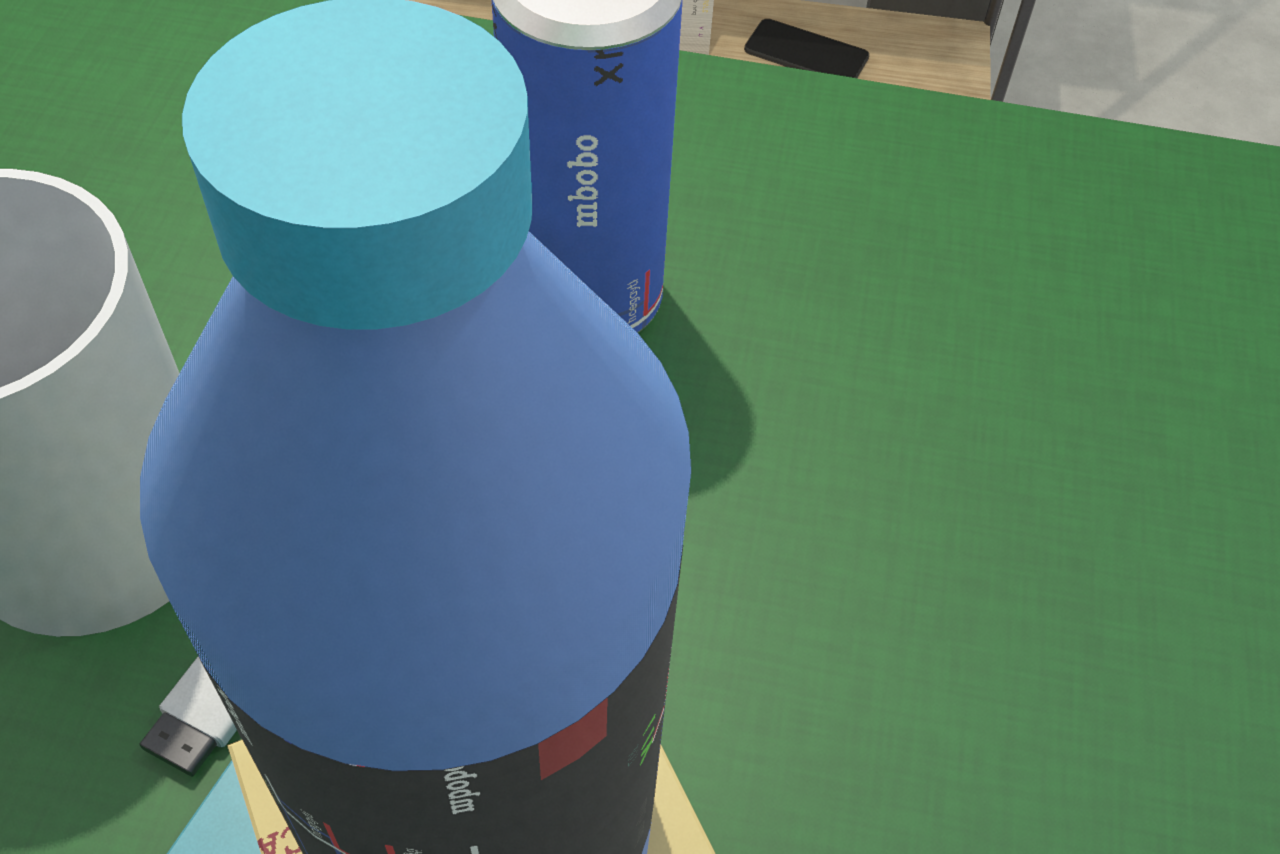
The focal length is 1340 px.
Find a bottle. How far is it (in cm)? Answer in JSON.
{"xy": [414, 457], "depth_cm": 13.1}
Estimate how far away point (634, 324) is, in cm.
45.6
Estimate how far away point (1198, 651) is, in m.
0.402
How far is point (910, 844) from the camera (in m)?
0.365
